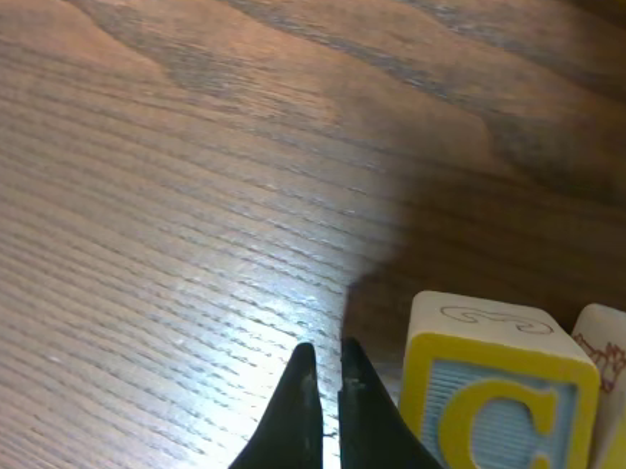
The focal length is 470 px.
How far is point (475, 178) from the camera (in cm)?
10.2
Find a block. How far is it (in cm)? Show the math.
Position in the image: (500, 373)
Endpoints: (403, 375), (595, 403)
Apparent size = sqrt((595 - 403)^2 + (403 - 375)^2) = 194 px
Real size ≈ 3.0 cm
Distance from the camera = focal length * real size / apparent size = 470 * 3.0 / 194 = 7.3 cm
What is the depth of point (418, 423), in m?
0.077
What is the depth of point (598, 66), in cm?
9.6
